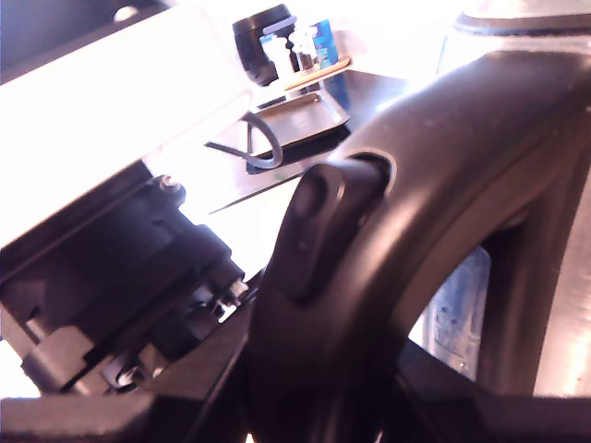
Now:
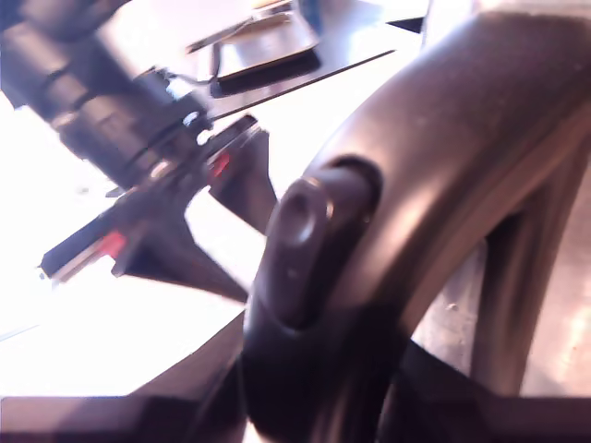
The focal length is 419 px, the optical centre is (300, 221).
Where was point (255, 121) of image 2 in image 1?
hidden
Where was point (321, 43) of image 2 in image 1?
[350, 119]
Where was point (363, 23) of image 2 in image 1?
[388, 97]
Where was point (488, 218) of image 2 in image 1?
moved
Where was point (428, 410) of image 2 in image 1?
on the gripper
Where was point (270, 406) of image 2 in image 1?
moved
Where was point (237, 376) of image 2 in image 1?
on the gripper
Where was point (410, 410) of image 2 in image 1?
on the gripper
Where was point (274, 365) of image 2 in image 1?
moved
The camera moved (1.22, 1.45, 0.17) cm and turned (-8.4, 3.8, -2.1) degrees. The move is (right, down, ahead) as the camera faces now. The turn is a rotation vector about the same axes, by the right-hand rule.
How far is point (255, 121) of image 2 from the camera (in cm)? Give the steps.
Same point in image 1: hidden, so can't triangulate
Estimated depth ≈ 28.7 cm
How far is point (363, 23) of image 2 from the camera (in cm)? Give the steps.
Same point in image 1: (388, 97)
Lens distortion: small
Without the rotation = (388, 97) rotated by (8.4, -3.8, 2.1) degrees = (369, 32)
Disparity in y = 32 - 23 = 9 px, too small to triangulate
Estimated depth ≈ 74.2 cm
